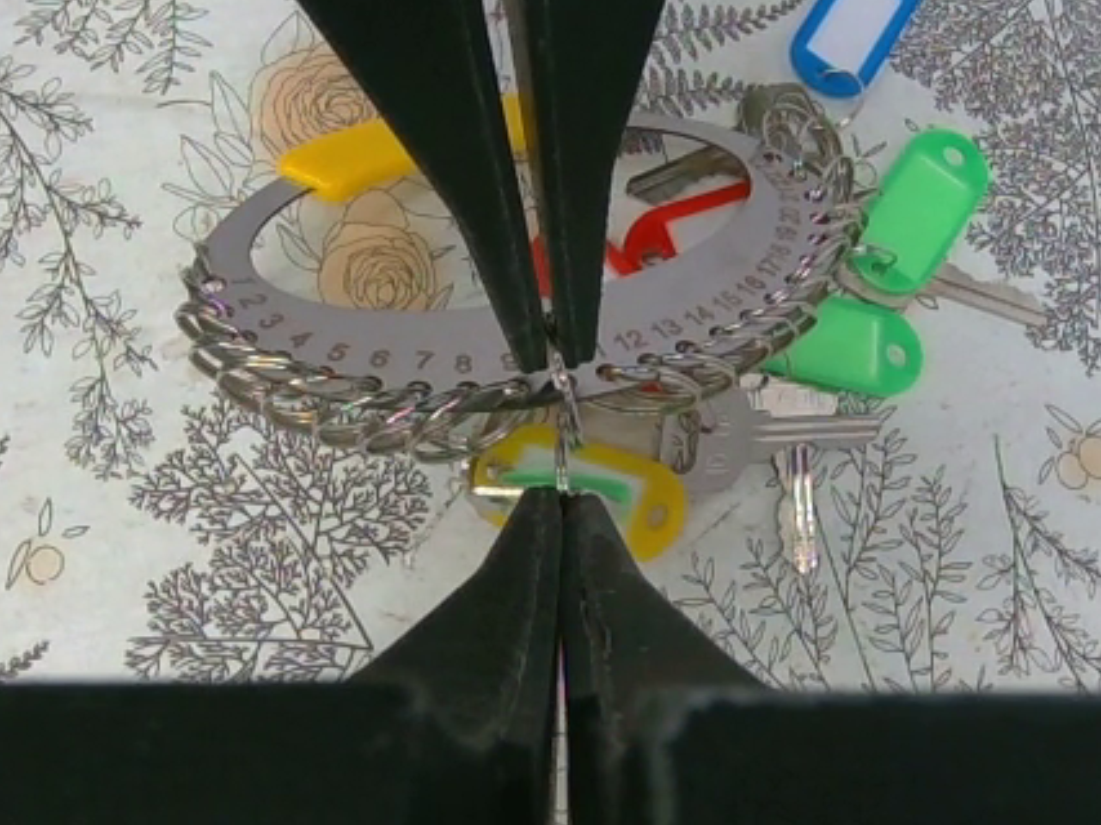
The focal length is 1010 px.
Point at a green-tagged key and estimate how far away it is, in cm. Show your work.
Location: (934, 186)
Endpoints: (880, 188), (957, 236)
Size in the image = sqrt((957 - 880)^2 + (236 - 188)^2) = 91 px
Physical size: about 2.1 cm
Depth = focal length * physical size / size in the image = 1010 * 2.1 / 91 = 23.3 cm
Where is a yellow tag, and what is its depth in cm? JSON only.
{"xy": [339, 163], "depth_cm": 21.0}
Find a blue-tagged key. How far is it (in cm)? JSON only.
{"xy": [849, 34], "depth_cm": 24.8}
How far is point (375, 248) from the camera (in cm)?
22.6
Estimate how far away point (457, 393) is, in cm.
16.5
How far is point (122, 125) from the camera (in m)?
0.23
